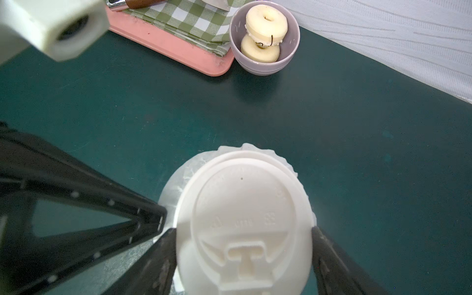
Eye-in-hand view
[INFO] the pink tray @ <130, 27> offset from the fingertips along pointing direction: 13 in
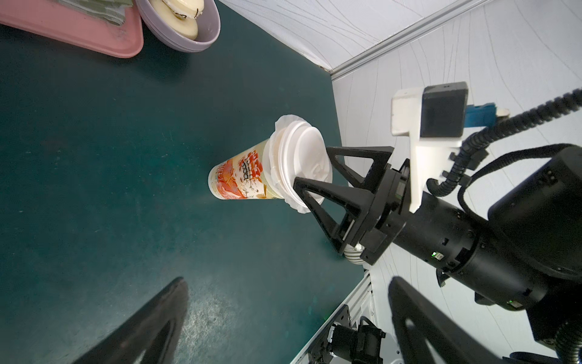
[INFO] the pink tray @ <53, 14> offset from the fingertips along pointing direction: 9 in
